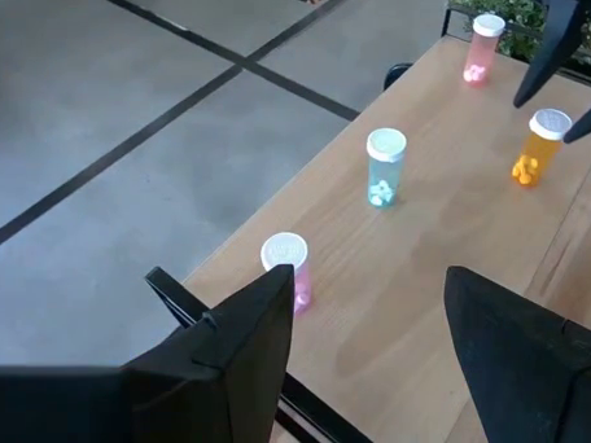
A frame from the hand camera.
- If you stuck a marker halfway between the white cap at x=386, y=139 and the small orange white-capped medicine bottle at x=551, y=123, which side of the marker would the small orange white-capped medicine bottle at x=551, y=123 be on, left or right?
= right
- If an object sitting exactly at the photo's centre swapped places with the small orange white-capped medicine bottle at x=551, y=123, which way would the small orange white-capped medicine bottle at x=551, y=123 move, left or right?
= left
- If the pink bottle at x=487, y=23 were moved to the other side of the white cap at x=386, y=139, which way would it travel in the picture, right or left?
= left
